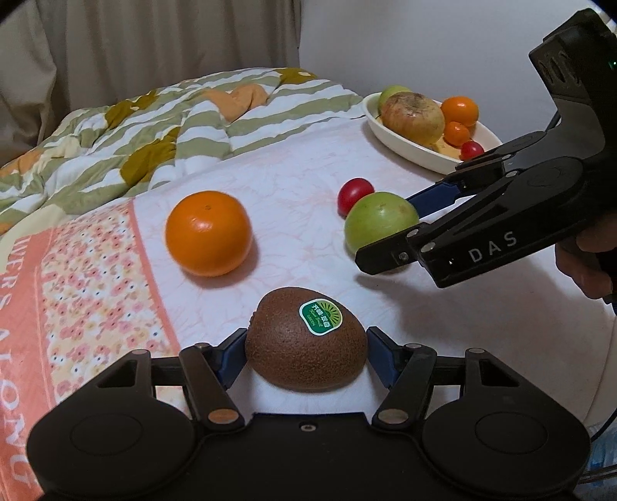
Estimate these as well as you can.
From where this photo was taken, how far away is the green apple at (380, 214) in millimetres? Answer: 176mm.
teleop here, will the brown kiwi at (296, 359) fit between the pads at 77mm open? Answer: Yes.
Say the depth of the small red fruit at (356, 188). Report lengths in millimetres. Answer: 218mm.
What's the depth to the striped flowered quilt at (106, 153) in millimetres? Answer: 597mm.
